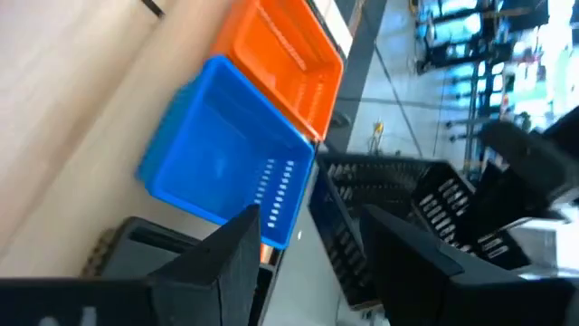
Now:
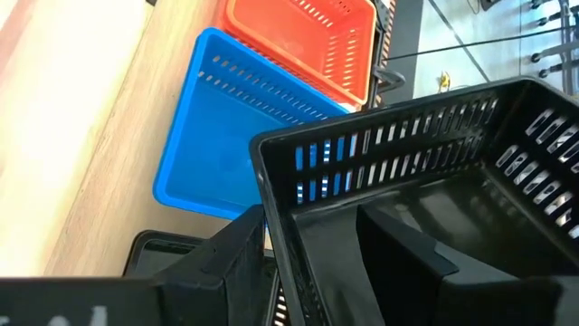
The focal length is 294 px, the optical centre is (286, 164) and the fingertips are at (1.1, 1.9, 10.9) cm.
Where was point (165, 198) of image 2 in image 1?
[158, 192]
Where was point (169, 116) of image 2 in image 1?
[160, 114]
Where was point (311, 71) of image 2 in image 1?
[289, 107]
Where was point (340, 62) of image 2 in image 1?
[308, 101]
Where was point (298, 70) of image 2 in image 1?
[281, 105]
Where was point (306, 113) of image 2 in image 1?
[278, 140]
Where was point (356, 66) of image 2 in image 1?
[321, 108]
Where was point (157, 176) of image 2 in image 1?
[152, 169]
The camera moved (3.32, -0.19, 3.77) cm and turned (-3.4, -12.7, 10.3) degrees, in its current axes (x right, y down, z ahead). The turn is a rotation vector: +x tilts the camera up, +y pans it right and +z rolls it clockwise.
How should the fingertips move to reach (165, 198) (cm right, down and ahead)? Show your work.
Match in image 1: (158, 192)
Lens distortion: small
Without the rotation = (158, 192) rotated by (3.4, 12.7, -10.3) degrees = (235, 188)
Disparity in x = 235 - 165 = 70 px
Pixels from centre = 235 - 286 = -51 px
Depth = (focal length * move right - pixels from centre * move ahead) / disparity = (294 * 3.32 - (-51) * 3.77) / 70 = (976.08 - (-192.27)) / 70 = 1168.35 / 70 = 16.7 cm
Right of the camera = (x - centre x) * depth / focal length = (165 - 286) * 16.7 / 294 = -6.9 cm
Down from the camera = (y - centre y) * depth / focal length = (198 - 164) * 16.7 / 294 = 1.9 cm
Offset = (right, down, depth) - fingertips = (-6.9, 1.9, 16.7) - (1.1, 1.9, 10.9) = (-8.0, 0.0, 5.8) cm
Would the fingertips close on that exact spot? no
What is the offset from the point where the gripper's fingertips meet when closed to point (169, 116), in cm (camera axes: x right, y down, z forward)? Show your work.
Match in image 1: (160, 114)
Lens distortion: small
Without the rotation = (160, 114) rotated by (3.4, 12.7, -10.3) degrees = (223, 116)
Disparity in x = 223 - 169 = 54 px
Pixels from centre = 223 - 286 = -63 px
Depth = (focal length * move right - pixels from centre * move ahead) / disparity = (294 * 3.32 - (-63) * 3.77) / 54 = (976.08 - (-237.51)) / 54 = 1213.59 / 54 = 22.5 cm
Right of the camera = (x - centre x) * depth / focal length = (169 - 286) * 22.5 / 294 = -9.0 cm
Down from the camera = (y - centre y) * depth / focal length = (116 - 164) * 22.5 / 294 = -3.7 cm
Offset = (right, down, depth) - fingertips = (-9.0, -3.7, 22.5) - (1.1, 1.9, 10.9) = (-10.1, -5.6, 11.6) cm
Would the fingertips close on that exact spot? no
